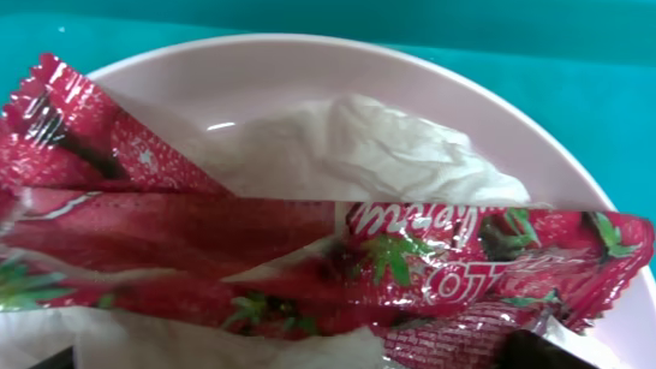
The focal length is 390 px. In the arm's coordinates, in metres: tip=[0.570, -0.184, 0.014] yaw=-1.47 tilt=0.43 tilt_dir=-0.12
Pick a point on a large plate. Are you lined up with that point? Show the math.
Large plate: at (639, 317)
Where the gripper would land: (319, 346)
Offset right in the image ≈ 0.077 m
Offset up in the image ≈ 0.007 m
Image right, in the arm's axes = (cos(yaw), sin(yaw)) = (cos(-1.47), sin(-1.47)) = (0.101, -0.995)
Image up, in the arm's axes = (-sin(yaw), cos(yaw)) = (0.995, 0.101)
Move = offset right × image right + offset up × image up = 0.077 × (0.101, -0.995) + 0.007 × (0.995, 0.101) = (0.015, -0.076) m
New position = tip + move = (0.570, -0.184) + (0.015, -0.076) = (0.585, -0.260) m
Distance to move = √(0.015² + (-0.076)²) = 0.077 m
Lined up (within 0.02 m)? 0.077 ≥ 0.02, so no
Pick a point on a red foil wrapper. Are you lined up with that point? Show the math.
Red foil wrapper: at (297, 242)
Where the gripper would land: (319, 346)
Offset right in the image ≈ -0.005 m
Offset up in the image ≈ 0.027 m
Image right, in the arm's axes = (cos(yaw), sin(yaw)) = (cos(-1.47), sin(-1.47)) = (0.101, -0.995)
Image up, in the arm's axes = (-sin(yaw), cos(yaw)) = (0.995, 0.101)
Move = offset right × image right + offset up × image up = -0.005 × (0.101, -0.995) + 0.027 × (0.995, 0.101) = (0.026, 0.008) m
New position = tip + move = (0.570, -0.184) + (0.026, 0.008) = (0.596, -0.176) m
Distance to move = √(0.026² + 0.008²) = 0.027 m
Lined up (within 0.02 m)? 0.027 ≥ 0.02, so no
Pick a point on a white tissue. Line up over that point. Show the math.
White tissue: at (346, 147)
Where the gripper would land: (319, 346)
Offset right in the image ≈ 0.007 m
Offset up in the image ≈ 0.049 m
Image right, in the arm's axes = (cos(yaw), sin(yaw)) = (cos(-1.47), sin(-1.47)) = (0.101, -0.995)
Image up, in the arm's axes = (-sin(yaw), cos(yaw)) = (0.995, 0.101)
Move = offset right × image right + offset up × image up = 0.007 × (0.101, -0.995) + 0.049 × (0.995, 0.101) = (0.049, -0.002) m
New position = tip + move = (0.570, -0.184) + (0.049, -0.002) = (0.619, -0.186) m
Distance to move = √(0.049² + (-0.002)²) = 0.049 m
Lined up before the move (within 0.02 m)? 0.049 ≥ 0.02, so no
